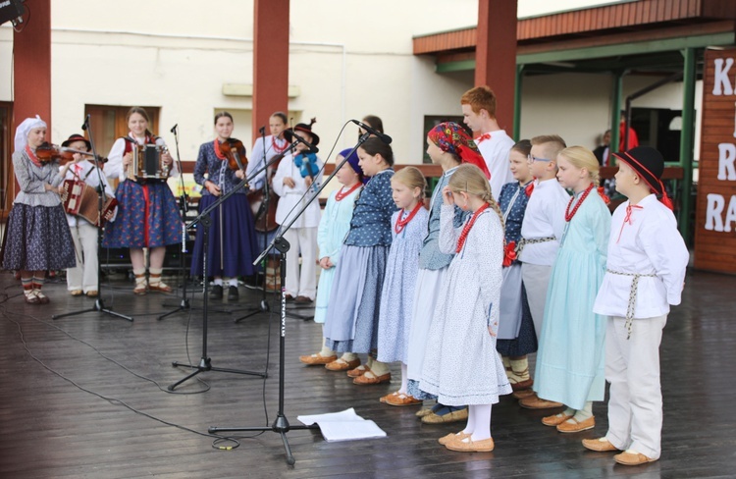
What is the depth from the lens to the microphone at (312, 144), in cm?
612.9
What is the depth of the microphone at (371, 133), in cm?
461.7
